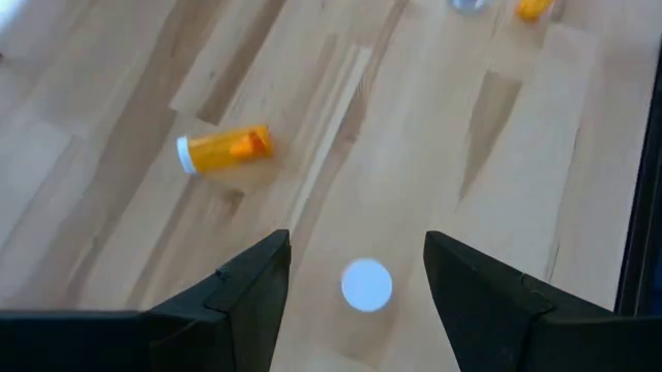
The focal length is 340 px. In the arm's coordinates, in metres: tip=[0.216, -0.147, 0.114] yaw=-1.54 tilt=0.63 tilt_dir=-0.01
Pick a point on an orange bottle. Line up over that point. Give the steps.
Orange bottle: at (222, 150)
Going straight down, the gripper lands at: (343, 267)
Gap right in the image ≈ -0.086 m
Gap up in the image ≈ 0.081 m
Image right, in the arm's axes = (cos(yaw), sin(yaw)) = (cos(-1.54), sin(-1.54)) = (0.031, -1.000)
Image up, in the arm's axes = (-sin(yaw), cos(yaw)) = (1.000, 0.031)
Move = gap right × image right + gap up × image up = -0.086 × (0.031, -1.000) + 0.081 × (1.000, 0.031) = (0.078, 0.089) m
New position = tip + move = (0.216, -0.147) + (0.078, 0.089) = (0.294, -0.058) m
Distance to move = √(0.078² + 0.089²) = 0.118 m
Lined up already (within 0.02 m)? 0.118 ≥ 0.02, so no
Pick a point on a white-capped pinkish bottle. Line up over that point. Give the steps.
White-capped pinkish bottle: at (367, 286)
Going straight down, the gripper lands at: (343, 267)
Gap right in the image ≈ 0.010 m
Gap up in the image ≈ -0.013 m
Image right, in the arm's axes = (cos(yaw), sin(yaw)) = (cos(-1.54), sin(-1.54)) = (0.031, -1.000)
Image up, in the arm's axes = (-sin(yaw), cos(yaw)) = (1.000, 0.031)
Move = gap right × image right + gap up × image up = 0.010 × (0.031, -1.000) + (-0.013) × (1.000, 0.031) = (-0.013, -0.010) m
New position = tip + move = (0.216, -0.147) + (-0.013, -0.010) = (0.203, -0.157) m
Distance to move = √((-0.013)² + (-0.010)²) = 0.016 m
Lined up already (within 0.02 m)? 0.016 < 0.02, so yes
